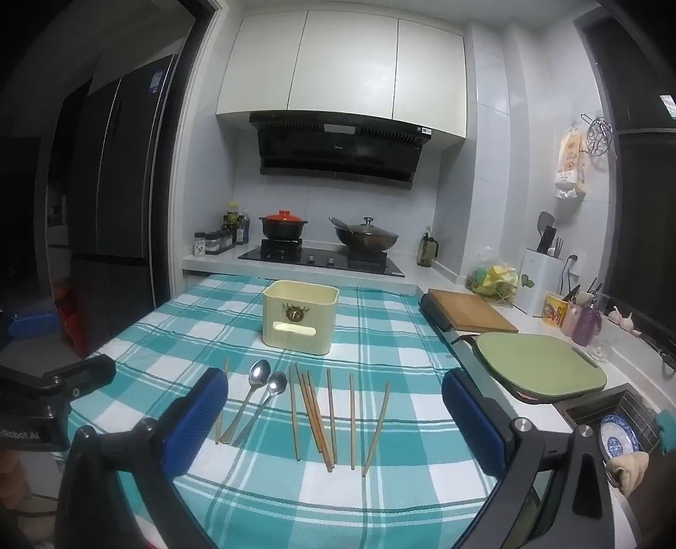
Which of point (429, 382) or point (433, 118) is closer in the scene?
point (429, 382)

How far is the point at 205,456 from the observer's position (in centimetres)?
26.8

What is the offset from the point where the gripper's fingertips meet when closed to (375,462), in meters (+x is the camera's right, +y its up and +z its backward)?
(0.058, -0.202, -0.176)

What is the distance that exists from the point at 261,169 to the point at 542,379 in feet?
5.133

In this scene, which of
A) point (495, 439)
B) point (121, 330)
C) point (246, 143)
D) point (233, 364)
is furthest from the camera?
point (246, 143)

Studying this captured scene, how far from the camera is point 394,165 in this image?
49.64 inches

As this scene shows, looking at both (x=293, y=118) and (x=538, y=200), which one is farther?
(x=293, y=118)

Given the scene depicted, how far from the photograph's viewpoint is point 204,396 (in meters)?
0.086

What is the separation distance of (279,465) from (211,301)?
61.0 centimetres

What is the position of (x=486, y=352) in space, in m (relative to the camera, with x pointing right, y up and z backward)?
(0.329, -0.131, -0.479)

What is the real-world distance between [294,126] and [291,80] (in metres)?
0.255

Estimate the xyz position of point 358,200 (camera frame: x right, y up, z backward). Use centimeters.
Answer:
(14.5, 54.5, -147.3)

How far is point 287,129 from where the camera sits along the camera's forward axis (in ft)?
3.759

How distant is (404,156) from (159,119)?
1241 mm

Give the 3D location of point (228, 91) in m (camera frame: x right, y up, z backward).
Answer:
(-0.535, 1.022, -0.941)

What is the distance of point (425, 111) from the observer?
0.959m

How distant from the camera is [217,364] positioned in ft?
1.569

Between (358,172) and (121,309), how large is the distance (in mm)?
1509

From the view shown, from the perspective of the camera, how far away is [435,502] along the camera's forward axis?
9.14 inches

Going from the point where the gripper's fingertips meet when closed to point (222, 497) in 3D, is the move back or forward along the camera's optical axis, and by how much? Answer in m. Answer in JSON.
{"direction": "forward", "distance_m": 0.085}

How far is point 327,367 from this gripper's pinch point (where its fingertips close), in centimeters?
41.9

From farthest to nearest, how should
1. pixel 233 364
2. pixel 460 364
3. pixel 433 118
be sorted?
1. pixel 433 118
2. pixel 460 364
3. pixel 233 364

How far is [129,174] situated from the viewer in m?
0.841

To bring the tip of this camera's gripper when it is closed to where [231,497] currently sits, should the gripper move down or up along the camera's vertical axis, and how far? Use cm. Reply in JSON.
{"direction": "down", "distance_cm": 20.7}

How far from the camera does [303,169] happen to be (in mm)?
1424

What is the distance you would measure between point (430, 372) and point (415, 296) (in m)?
0.518

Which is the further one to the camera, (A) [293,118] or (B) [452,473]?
(A) [293,118]
